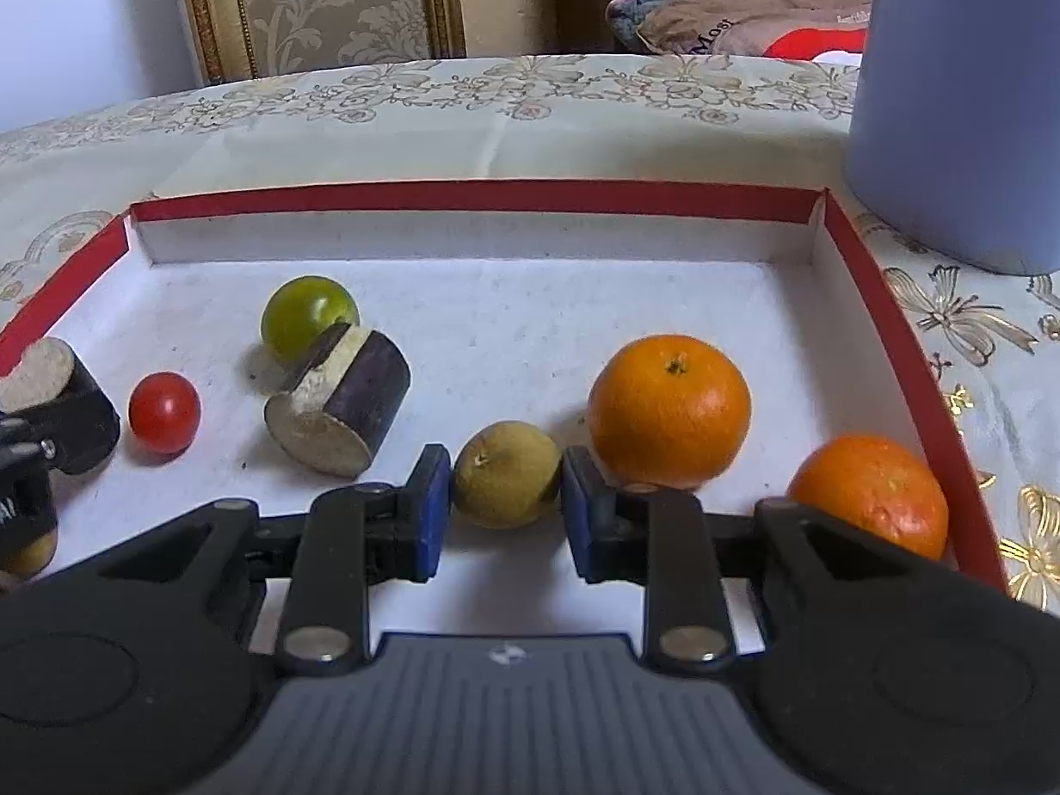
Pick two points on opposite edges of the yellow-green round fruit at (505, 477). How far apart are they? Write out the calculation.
True size ≈ 2.4 cm
Edge pixels: (503, 527), (508, 421)
Size in pixels = √((508 − 503)² + (527 − 421)²) = 106 px
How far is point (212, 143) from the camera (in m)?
0.404
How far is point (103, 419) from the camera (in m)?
0.168
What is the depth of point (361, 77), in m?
0.506
